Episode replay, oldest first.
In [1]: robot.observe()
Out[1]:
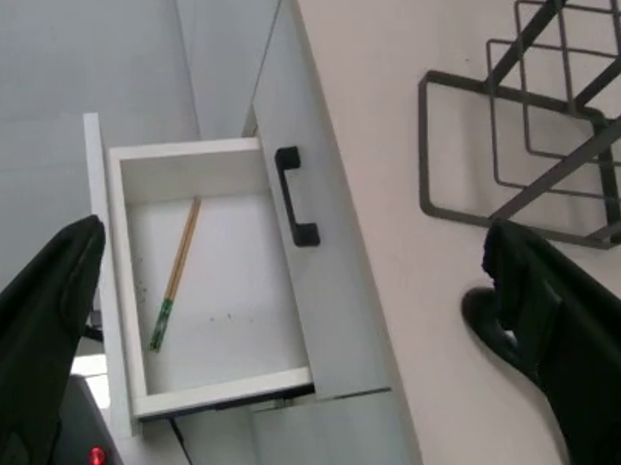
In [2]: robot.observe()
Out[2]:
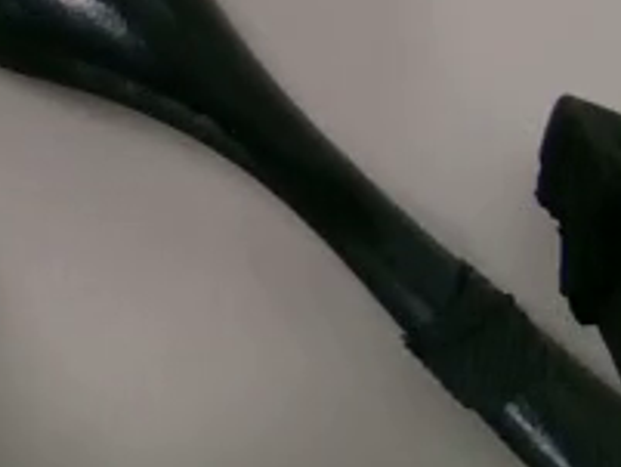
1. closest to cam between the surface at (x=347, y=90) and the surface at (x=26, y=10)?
the surface at (x=26, y=10)
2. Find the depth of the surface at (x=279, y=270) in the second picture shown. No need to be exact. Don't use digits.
sixteen centimetres
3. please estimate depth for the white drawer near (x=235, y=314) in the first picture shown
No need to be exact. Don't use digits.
seventy-one centimetres
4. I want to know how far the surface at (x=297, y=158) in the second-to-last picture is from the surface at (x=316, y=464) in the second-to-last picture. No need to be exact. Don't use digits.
thirty-four centimetres
